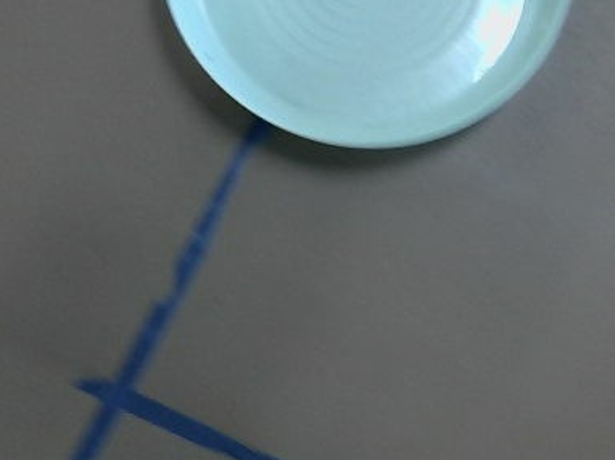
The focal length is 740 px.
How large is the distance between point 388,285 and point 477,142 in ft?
0.256

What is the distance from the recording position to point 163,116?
13.48 inches

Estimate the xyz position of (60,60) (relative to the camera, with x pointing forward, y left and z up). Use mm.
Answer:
(344, 111, 77)

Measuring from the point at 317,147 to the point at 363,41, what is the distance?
0.052 meters

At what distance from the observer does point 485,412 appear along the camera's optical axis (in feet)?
1.088

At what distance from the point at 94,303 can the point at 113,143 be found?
2.84 inches

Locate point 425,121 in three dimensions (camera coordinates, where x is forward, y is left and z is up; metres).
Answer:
(0.332, -0.053, 0.048)

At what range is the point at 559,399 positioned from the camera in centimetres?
33.2

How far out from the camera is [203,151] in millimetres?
341

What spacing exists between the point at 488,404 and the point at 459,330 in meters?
0.036

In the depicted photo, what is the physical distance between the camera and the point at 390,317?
1.099 ft

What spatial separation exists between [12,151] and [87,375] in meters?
0.106

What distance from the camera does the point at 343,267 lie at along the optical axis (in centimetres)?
33.7

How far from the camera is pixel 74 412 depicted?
331mm

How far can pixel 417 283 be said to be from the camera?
1.103 feet

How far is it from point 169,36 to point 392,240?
0.138 m

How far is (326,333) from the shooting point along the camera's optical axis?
1.097 ft

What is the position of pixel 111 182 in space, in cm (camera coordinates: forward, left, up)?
(34.0, 8.8, 2.1)
